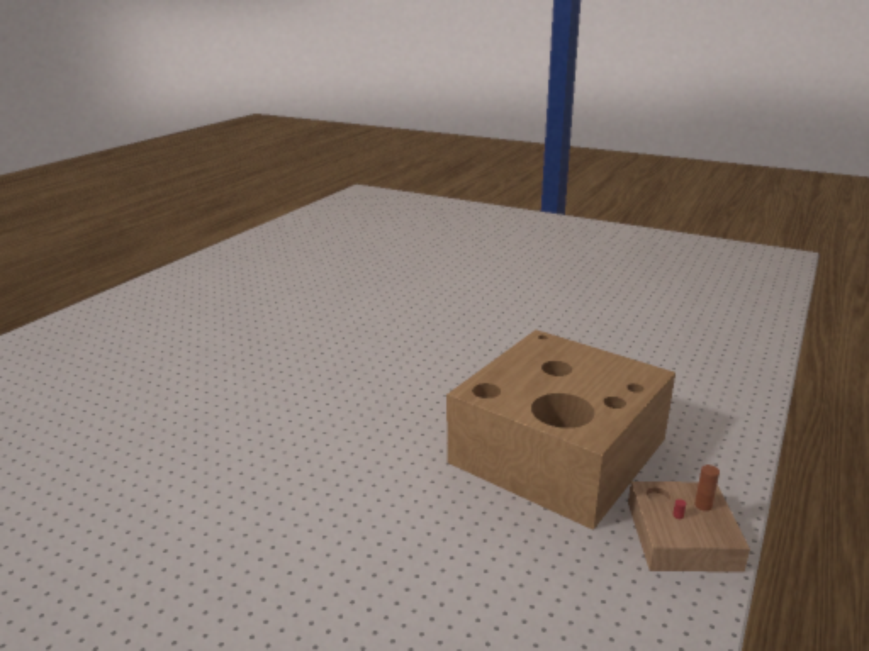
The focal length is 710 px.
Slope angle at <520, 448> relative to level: 90 deg
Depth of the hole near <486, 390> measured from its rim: 0.013 meters
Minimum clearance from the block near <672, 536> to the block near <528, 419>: 0.008 meters
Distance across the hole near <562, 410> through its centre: 0.050 meters
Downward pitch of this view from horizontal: 27 deg
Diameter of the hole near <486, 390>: 0.024 meters
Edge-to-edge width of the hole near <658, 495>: 0.018 meters
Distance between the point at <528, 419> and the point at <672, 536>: 0.131 meters
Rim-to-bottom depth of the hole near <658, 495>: 0.005 meters
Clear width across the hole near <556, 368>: 0.027 meters
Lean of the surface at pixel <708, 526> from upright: 90 deg
